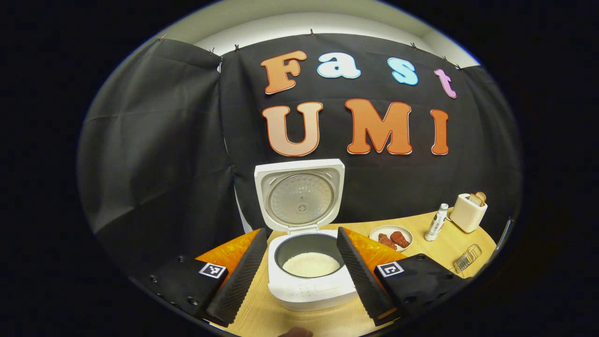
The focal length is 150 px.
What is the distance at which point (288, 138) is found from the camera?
0.788 metres

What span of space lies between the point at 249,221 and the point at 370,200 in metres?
0.855

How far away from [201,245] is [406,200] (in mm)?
1162

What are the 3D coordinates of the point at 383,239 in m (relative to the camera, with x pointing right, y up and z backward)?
(0.347, -0.329, -0.484)

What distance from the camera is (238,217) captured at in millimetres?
939

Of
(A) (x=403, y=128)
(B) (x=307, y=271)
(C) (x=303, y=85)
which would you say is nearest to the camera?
(B) (x=307, y=271)

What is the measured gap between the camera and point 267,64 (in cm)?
71.3

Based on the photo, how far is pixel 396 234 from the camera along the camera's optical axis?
497mm

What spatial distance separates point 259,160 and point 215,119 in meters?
0.429

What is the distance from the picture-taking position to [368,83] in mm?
599

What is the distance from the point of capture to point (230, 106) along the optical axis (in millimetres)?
828

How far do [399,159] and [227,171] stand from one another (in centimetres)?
101.7

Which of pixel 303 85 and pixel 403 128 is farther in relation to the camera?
pixel 303 85

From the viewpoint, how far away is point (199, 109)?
65.6 centimetres

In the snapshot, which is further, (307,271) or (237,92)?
(237,92)

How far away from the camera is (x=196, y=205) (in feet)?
2.000

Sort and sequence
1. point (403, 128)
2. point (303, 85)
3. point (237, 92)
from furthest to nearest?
point (237, 92)
point (303, 85)
point (403, 128)

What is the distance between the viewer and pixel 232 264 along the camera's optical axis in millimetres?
75

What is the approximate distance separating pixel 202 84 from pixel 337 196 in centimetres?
103.5

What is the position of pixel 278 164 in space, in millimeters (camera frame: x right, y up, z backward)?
(-54, 15, -375)

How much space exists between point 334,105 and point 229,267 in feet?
2.562

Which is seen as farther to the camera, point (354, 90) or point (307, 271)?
point (354, 90)

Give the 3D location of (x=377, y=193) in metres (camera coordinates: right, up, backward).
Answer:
(0.418, -0.144, -0.717)
